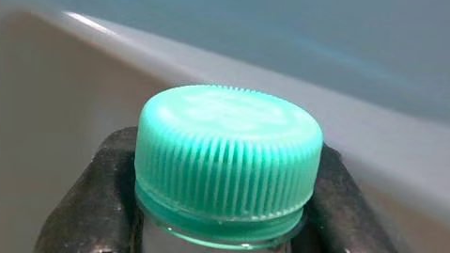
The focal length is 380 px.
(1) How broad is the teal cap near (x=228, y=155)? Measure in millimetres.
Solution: 31 millimetres.
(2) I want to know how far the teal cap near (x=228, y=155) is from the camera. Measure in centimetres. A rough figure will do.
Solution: 6 centimetres.
